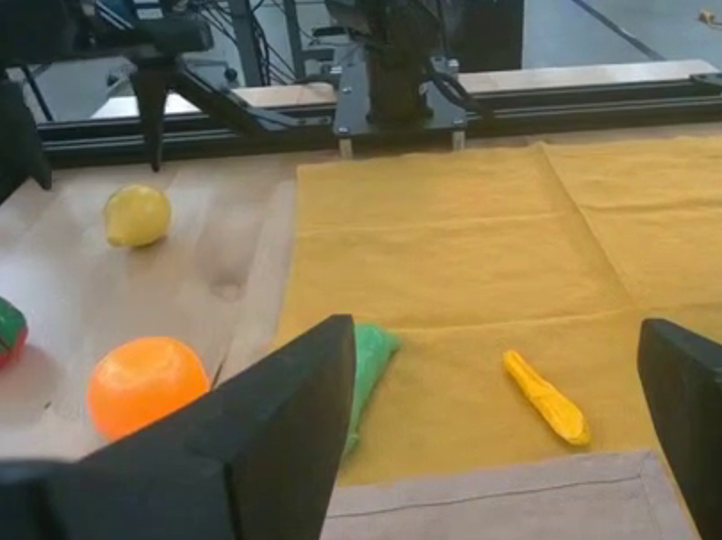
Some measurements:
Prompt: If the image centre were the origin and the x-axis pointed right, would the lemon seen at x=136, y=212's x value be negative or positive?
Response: negative

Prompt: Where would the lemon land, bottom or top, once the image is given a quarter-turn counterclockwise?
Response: bottom

